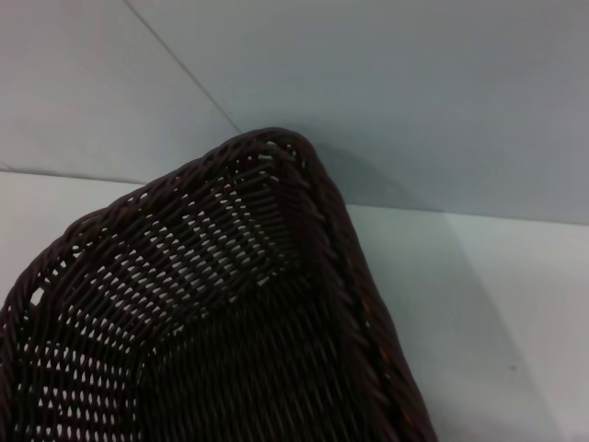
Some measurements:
Camera-to-basket at (213,305) range? Use a full sentence.
The basket at (213,305) lies at roughly 15.4 inches from the camera.
What's the camera's distance to the spot at pixel (305,301)? Use a full sentence.
Along the camera's viewing axis, the spot at pixel (305,301) is 14.1 inches out.
Range to the spot at pixel (267,392)? Use a full sentence.
In camera coordinates, the spot at pixel (267,392) has a depth of 13.2 inches.
How far off is the spot at pixel (181,323) from whoever took this picture? Use a full sentence.
The estimated depth of the spot at pixel (181,323) from the camera is 15.6 inches.
